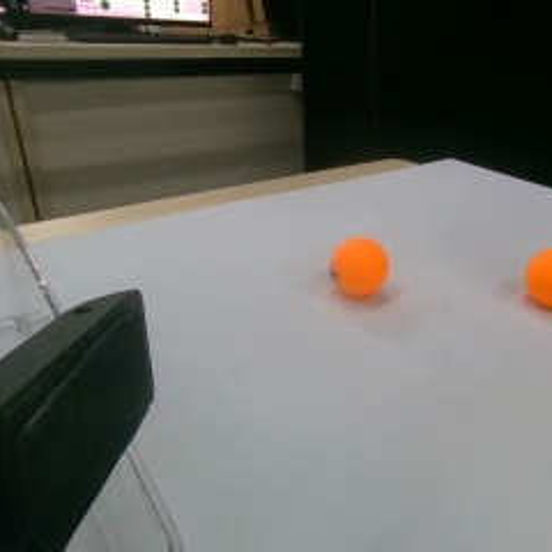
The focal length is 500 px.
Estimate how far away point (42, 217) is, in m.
1.410
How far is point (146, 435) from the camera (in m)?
0.224
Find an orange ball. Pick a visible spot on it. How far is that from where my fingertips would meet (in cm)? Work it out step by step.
Where the fingertips would meet: pixel (378, 309), depth: about 11.4 cm
Orange ball: pixel (362, 261), depth: about 32.4 cm
Forward = object depth - fingertip depth = 32.4 - 11.4 = 21.0 cm
Right of the fingertips: about 0.7 cm
Down from the fingertips: about -1.7 cm
Straight-line distance = sqrt(forward^2 + right^2 + down^2) = sqrt(21.0^2 + 0.7^2 + (-1.7)^2) = 21.1 cm
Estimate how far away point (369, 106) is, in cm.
148.5
